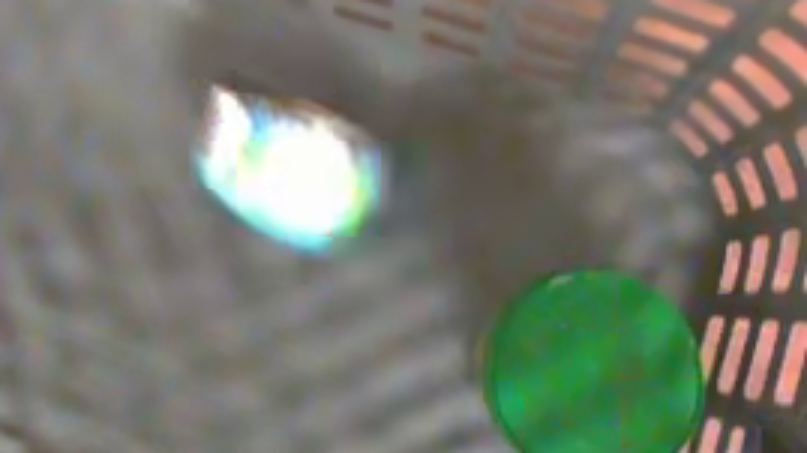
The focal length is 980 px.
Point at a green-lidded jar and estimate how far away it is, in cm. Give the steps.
Pixel: (589, 349)
Opposite edges: (484, 378), (703, 378)
Size in pixels = 703 − 484 = 219 px
Real size ≈ 6.9 cm
Depth = focal length × real size / size in pixels = 980 × 6.9 / 219 = 30.9 cm
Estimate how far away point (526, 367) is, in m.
0.322
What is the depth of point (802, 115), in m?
0.298
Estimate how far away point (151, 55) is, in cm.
43.1
